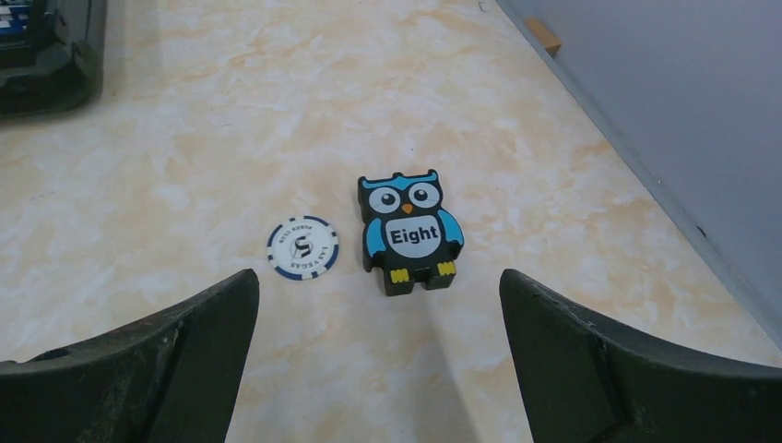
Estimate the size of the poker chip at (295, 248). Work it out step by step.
Actual size ≈ 4.0 cm
Opposite edges: (267, 248), (337, 248)
Apparent size = 337 − 267 = 70 px
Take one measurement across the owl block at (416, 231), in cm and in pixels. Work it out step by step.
Actual size ≈ 5.3 cm
Opposite edges: (363, 238), (458, 226)
Apparent size = √((458 − 363)² + (238 − 226)²) = 96 px
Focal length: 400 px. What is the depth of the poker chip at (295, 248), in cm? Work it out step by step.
Distance = focal length × actual size ÷ apparent size = 400 × 4.0 ÷ 70 = 22.9 cm
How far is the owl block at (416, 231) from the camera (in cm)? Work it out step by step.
Distance = focal length × actual size ÷ apparent size = 400 × 5.3 ÷ 96 = 22.1 cm
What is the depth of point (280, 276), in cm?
21.9
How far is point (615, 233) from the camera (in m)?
0.251
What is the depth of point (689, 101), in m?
0.284
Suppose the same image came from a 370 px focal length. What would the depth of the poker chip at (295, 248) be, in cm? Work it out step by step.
Distance = focal length × actual size ÷ apparent size = 370 × 4.0 ÷ 70 = 21.1 cm
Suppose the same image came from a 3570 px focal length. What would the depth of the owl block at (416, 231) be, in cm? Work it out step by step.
Distance = focal length × actual size ÷ apparent size = 3570 × 5.3 ÷ 96 = 197.1 cm
